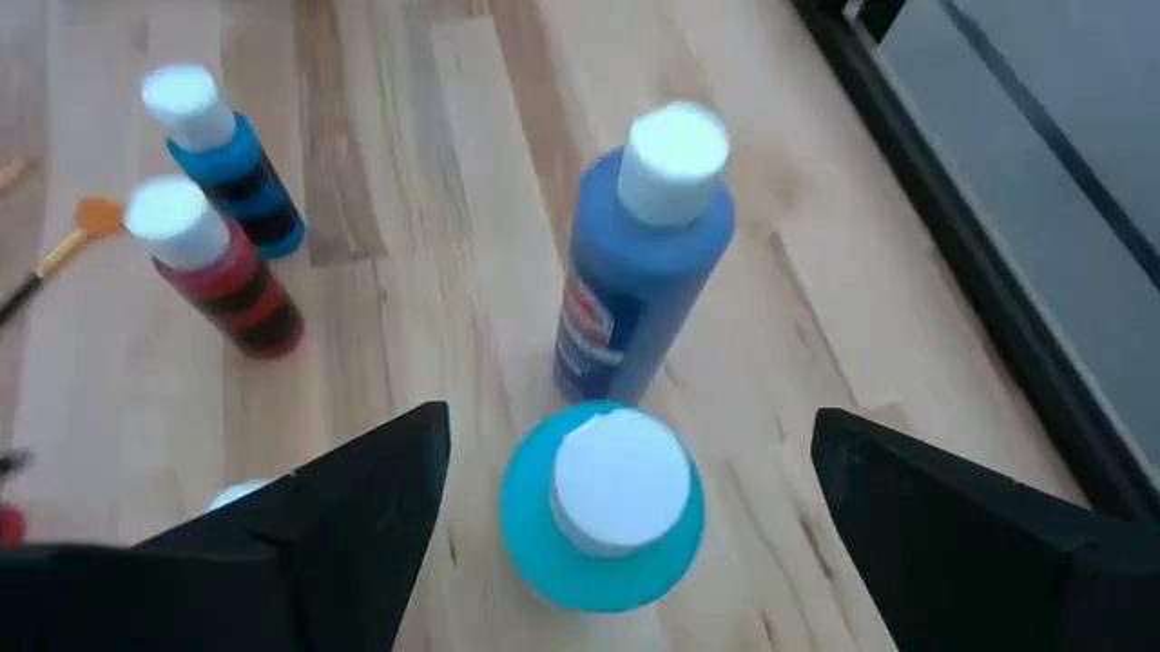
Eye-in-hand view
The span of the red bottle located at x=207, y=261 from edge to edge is 3 cm.
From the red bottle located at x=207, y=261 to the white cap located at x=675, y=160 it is 18 cm.
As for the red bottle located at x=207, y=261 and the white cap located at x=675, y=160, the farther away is the red bottle.
